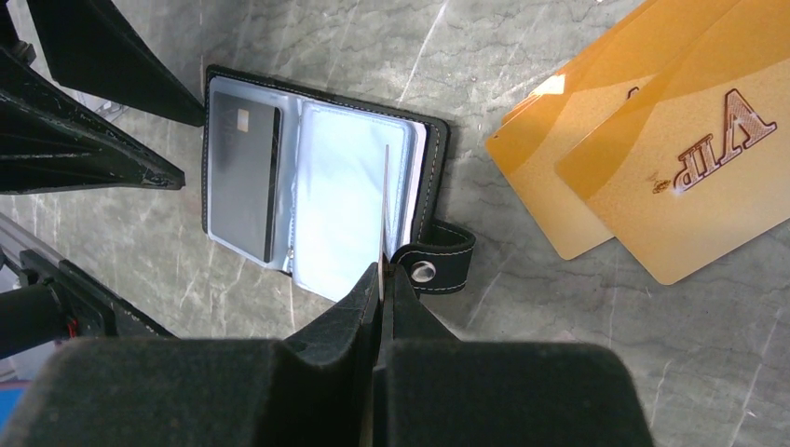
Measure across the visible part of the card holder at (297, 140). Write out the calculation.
Physical size ≈ 9.8 cm
Opposite edges: (308, 289), (354, 100)
Size in the image = √((354 - 308)² + (289 - 100)²) = 195 px
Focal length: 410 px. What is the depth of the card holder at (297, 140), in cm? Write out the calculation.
Distance = focal length × physical size / size in the image = 410 × 9.8 / 195 = 20.6 cm
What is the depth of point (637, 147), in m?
0.128
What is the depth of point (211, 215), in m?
0.245
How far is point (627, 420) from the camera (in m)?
0.029
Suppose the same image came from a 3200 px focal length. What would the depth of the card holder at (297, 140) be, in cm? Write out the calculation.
Distance = focal length × physical size / size in the image = 3200 × 9.8 / 195 = 160.8 cm
